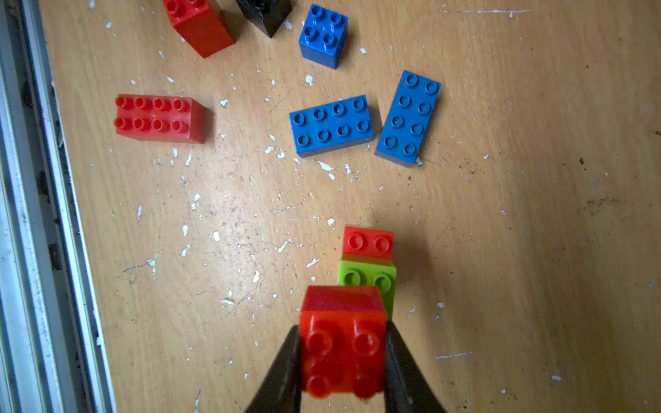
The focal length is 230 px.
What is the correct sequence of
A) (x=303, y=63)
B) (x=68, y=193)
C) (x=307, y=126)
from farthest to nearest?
(x=68, y=193) → (x=303, y=63) → (x=307, y=126)

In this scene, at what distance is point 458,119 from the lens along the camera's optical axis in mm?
200

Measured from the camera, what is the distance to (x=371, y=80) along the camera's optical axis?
0.665 feet

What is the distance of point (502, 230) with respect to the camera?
198mm

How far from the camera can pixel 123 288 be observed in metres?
0.213

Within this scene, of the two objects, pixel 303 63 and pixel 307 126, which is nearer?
pixel 307 126

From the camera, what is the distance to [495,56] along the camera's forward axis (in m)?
0.199

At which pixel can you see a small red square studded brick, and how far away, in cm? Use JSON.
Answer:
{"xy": [341, 343], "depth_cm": 8.0}

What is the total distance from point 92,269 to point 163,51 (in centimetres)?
20.0

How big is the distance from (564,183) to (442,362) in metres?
0.176

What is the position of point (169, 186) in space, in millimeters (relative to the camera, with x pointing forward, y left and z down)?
(211, 151, -16)

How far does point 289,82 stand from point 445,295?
22.1 cm

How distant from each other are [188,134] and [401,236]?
197 millimetres

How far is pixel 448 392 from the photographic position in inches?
7.83

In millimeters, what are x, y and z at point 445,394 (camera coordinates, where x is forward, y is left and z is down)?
(199, -96, 152)

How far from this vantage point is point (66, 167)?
0.786 ft

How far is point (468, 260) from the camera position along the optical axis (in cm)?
19.9

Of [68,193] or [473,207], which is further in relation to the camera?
[68,193]
